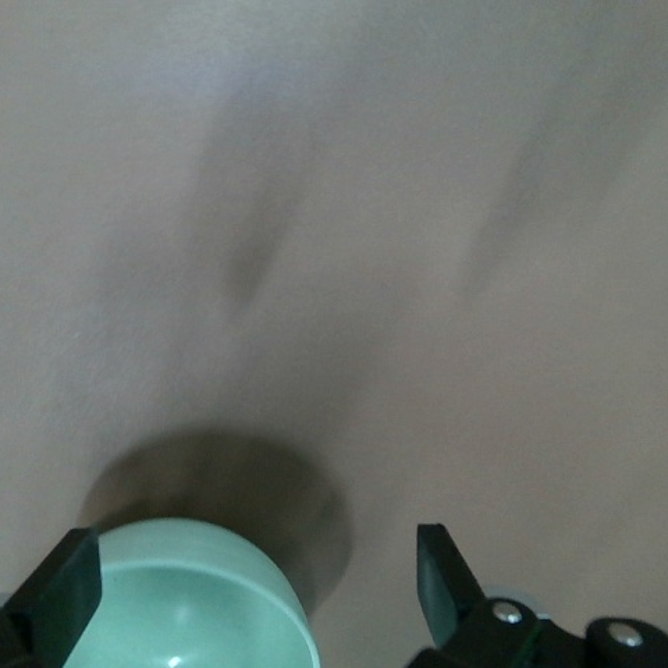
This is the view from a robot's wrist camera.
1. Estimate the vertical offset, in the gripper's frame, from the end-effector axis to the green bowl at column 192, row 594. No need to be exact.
down 7 centimeters
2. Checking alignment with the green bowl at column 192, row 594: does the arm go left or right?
left
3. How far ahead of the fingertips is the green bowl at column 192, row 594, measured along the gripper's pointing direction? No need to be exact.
about 8 centimeters
